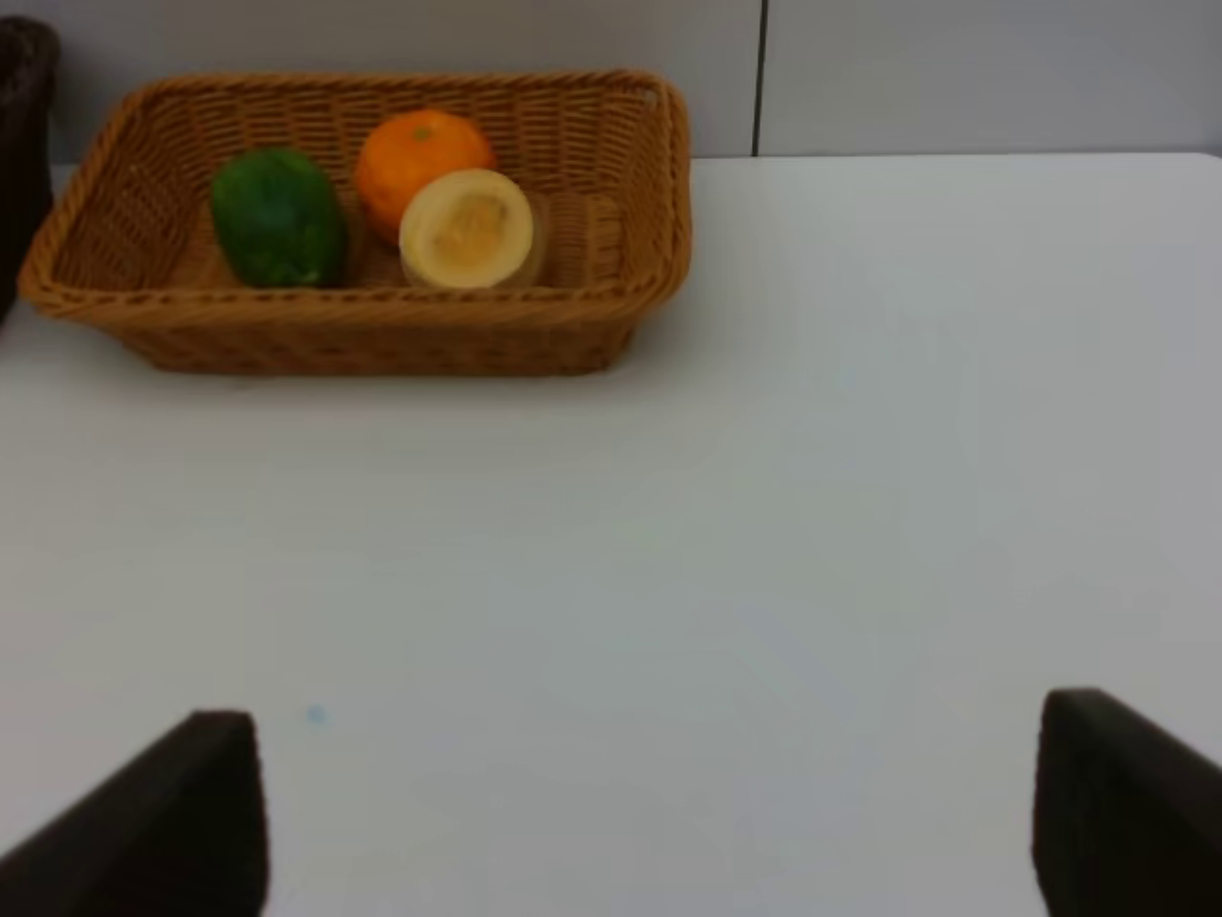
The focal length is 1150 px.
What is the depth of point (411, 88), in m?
0.59
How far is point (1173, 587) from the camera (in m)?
0.43
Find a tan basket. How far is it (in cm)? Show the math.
Position in the image: (380, 339)
Opposite edges: (46, 223), (692, 223)
Apparent size = 692 − 46 = 646 px
Real size ≈ 28.5 cm
Distance = focal length × real size ÷ apparent size = 1150 × 28.5 ÷ 646 = 50.7 cm
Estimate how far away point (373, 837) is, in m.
0.38
